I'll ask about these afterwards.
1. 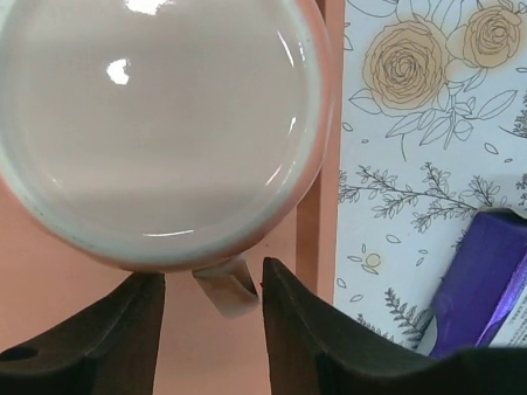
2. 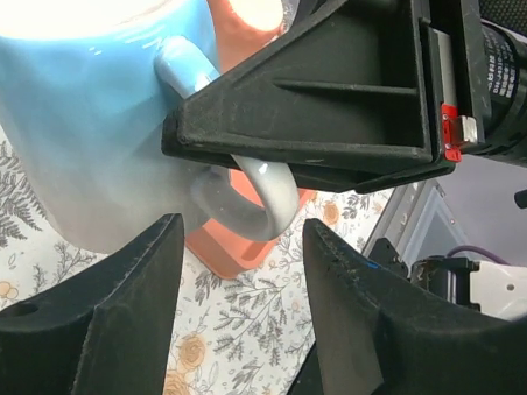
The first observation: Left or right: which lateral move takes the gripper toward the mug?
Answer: Left.
